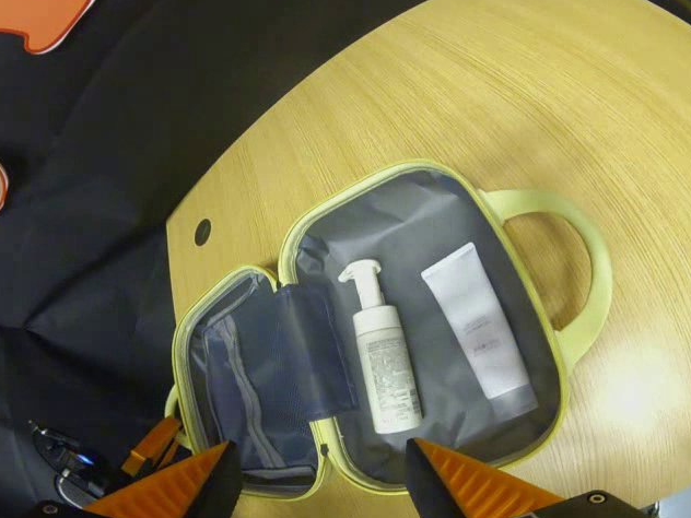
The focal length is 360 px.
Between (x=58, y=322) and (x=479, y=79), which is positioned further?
(x=58, y=322)

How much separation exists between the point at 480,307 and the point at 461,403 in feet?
0.34

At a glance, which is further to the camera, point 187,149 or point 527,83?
point 187,149

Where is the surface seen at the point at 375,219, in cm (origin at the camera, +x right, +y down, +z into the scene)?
(3.3, -5.0, 38.3)

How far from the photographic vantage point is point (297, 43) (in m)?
0.46

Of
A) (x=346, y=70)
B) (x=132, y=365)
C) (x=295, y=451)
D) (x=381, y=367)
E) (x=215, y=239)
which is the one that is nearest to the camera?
(x=381, y=367)

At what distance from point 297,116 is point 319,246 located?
28.9 cm

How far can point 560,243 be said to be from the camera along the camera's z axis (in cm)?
28.8

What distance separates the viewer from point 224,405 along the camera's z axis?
43.8cm

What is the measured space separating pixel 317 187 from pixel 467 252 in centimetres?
25.1

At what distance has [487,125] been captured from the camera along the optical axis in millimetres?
358

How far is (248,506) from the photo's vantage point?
413 mm

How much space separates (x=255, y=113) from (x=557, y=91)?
493mm

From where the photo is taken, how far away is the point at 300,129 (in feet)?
1.75

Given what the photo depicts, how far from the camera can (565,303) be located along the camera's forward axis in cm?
27.3

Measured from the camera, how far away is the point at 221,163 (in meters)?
0.64

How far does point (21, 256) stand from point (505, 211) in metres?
0.79

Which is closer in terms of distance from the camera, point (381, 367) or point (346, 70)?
point (381, 367)

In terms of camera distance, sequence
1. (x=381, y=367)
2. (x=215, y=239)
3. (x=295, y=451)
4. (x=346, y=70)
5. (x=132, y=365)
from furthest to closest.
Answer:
(x=132, y=365), (x=215, y=239), (x=346, y=70), (x=295, y=451), (x=381, y=367)

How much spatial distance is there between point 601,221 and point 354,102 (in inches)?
14.95

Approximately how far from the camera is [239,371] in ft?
1.48

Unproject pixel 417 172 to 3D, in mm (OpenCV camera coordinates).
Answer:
(71, -97, 329)

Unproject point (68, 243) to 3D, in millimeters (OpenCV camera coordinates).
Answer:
(-550, -55, 544)
